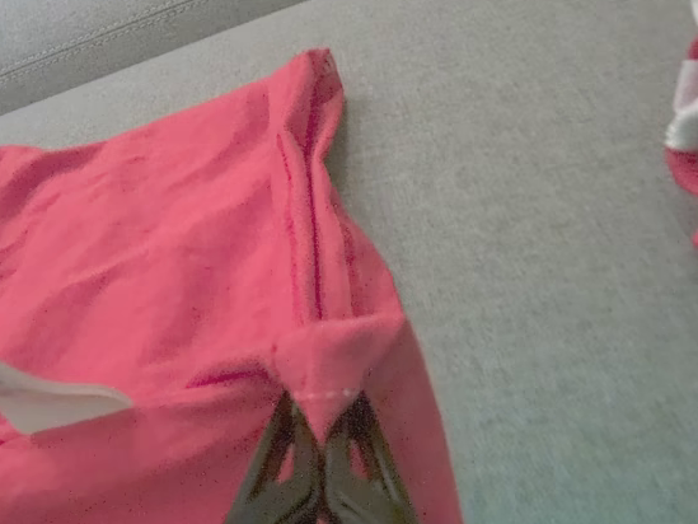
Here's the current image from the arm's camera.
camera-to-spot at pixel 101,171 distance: 0.257 m
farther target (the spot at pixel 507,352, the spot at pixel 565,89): the spot at pixel 565,89
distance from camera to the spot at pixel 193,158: 0.245 m
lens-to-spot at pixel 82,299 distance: 0.206 m
